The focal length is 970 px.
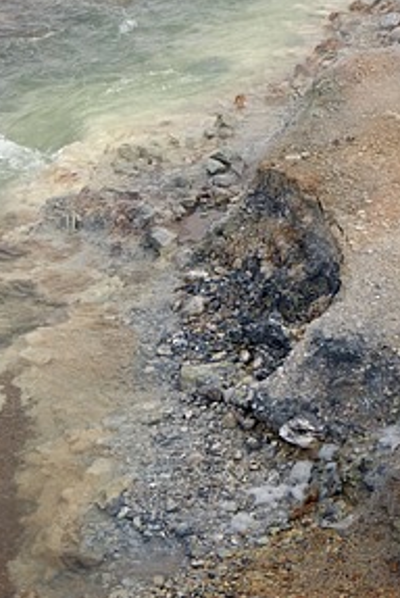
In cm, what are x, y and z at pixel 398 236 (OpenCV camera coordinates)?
(244, -77, 1187)

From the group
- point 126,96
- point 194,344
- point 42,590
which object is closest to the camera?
point 42,590

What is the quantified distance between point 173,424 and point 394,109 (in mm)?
5804

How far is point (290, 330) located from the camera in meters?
11.9

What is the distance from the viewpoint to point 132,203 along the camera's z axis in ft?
50.2

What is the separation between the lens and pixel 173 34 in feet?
69.8

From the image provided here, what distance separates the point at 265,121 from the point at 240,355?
6374 millimetres

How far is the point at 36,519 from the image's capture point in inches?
419

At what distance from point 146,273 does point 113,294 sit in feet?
1.96

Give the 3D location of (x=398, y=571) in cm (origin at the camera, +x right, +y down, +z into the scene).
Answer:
(175, 236, 890)

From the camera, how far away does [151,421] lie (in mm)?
11549

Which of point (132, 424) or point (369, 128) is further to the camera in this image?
point (369, 128)

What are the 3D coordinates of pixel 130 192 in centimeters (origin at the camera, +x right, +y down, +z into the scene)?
(-112, -171, 1564)

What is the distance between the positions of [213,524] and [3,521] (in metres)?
2.27

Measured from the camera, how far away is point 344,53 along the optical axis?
18.3 m

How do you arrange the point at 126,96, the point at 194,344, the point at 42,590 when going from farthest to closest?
the point at 126,96
the point at 194,344
the point at 42,590

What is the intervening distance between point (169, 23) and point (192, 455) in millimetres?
13421

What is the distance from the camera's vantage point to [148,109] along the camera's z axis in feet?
59.9

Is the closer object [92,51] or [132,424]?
[132,424]

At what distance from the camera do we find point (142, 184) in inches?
625

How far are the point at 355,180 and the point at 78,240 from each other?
4.53 meters

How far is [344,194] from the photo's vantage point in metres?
12.6

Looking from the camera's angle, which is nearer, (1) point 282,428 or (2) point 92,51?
(1) point 282,428
